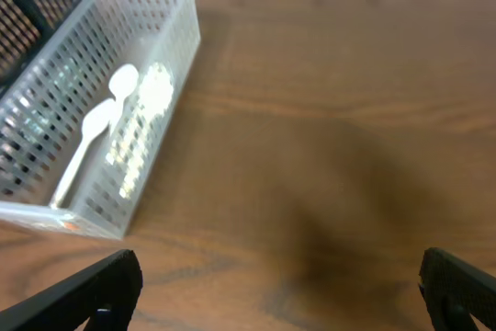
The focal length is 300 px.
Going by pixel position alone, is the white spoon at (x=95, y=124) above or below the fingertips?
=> above
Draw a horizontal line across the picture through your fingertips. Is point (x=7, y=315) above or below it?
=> below
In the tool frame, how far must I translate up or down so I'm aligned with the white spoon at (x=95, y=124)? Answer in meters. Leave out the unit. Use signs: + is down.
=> 0.035
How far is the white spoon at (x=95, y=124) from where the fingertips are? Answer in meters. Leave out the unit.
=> 0.356
